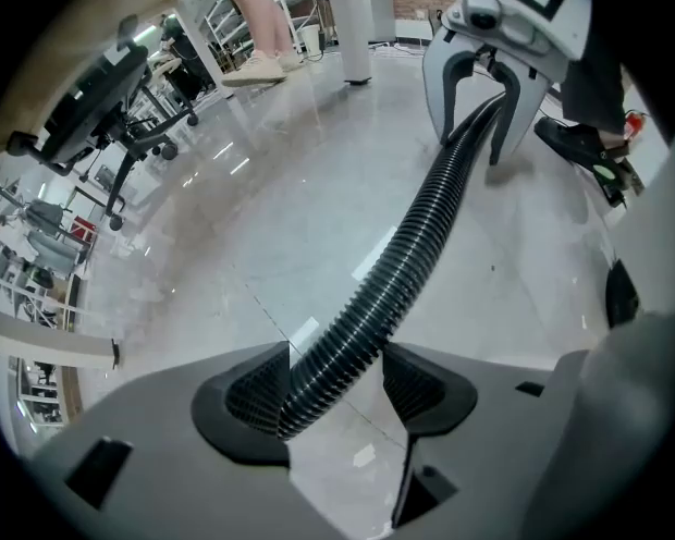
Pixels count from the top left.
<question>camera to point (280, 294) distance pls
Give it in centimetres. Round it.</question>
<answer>14cm from the camera.</answer>
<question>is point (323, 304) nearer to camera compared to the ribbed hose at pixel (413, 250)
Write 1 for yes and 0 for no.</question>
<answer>0</answer>
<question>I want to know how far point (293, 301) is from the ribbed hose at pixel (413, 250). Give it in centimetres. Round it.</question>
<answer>About 10cm.</answer>
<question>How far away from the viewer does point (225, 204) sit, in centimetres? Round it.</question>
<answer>About 19cm.</answer>
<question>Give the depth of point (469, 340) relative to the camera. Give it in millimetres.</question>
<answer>That's 101mm.</answer>
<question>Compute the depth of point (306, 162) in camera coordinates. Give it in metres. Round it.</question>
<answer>Looks like 0.19m.</answer>
